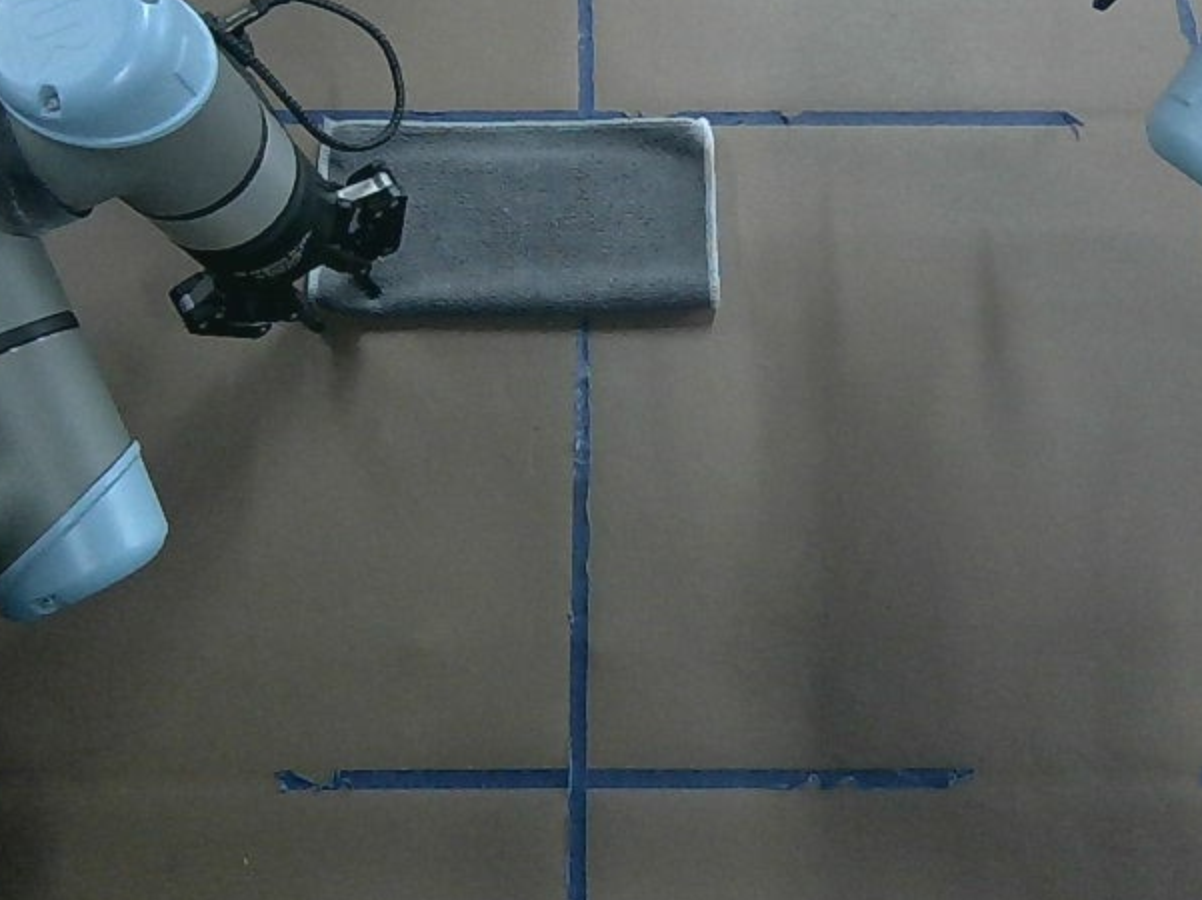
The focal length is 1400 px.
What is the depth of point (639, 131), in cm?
88.6
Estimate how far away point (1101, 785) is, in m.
0.758
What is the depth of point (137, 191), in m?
0.586
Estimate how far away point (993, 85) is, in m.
0.903
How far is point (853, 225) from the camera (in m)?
0.876
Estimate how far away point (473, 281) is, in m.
0.841
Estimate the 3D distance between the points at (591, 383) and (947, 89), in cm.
30.3
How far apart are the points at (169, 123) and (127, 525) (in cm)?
16.5
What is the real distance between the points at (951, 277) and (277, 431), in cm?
41.8
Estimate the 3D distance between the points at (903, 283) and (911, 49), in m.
0.168
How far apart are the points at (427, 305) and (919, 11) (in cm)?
38.0
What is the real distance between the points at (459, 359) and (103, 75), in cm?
36.0
